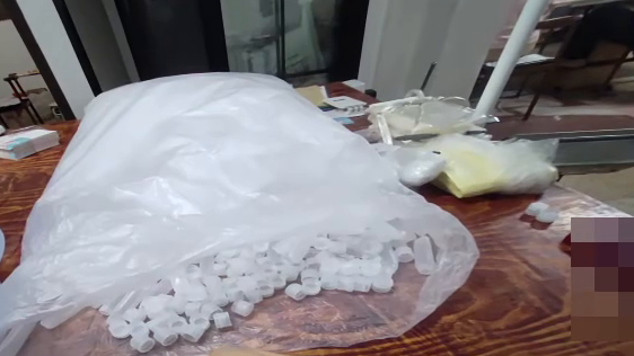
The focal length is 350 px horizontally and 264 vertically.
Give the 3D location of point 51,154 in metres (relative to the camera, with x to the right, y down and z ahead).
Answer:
(-0.659, -0.100, 0.822)

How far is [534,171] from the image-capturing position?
558 mm

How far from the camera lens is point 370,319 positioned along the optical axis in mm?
320

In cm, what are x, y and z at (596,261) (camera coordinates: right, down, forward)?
(29.3, 12.8, 45.5)

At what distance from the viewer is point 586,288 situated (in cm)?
45.2

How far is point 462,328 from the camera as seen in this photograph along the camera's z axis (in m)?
0.321

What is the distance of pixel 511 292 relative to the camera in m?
0.375

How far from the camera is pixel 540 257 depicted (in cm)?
43.8

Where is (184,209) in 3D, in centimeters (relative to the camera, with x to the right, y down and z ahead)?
(-15.5, 4.4, 40.7)

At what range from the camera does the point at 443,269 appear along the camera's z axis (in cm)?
36.4

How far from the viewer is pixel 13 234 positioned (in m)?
0.458

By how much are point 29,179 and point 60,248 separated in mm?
543

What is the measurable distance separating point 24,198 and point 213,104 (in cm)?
42.4

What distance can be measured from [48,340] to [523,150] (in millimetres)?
639

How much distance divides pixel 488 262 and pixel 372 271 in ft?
0.428

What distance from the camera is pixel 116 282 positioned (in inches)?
9.24
